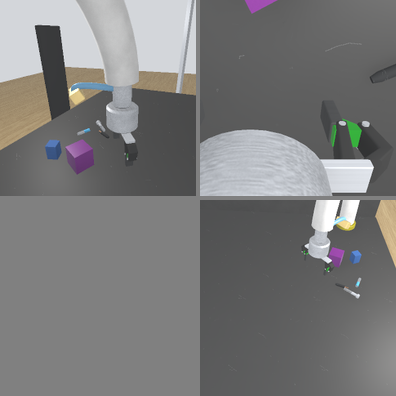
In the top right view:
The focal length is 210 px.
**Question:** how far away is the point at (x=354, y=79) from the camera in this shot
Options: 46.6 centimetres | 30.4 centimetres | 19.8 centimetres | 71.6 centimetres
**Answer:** 19.8 centimetres

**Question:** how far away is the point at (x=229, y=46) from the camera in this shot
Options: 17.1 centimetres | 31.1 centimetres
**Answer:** 17.1 centimetres

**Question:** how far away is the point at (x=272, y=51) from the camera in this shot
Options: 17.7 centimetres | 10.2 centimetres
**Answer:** 17.7 centimetres

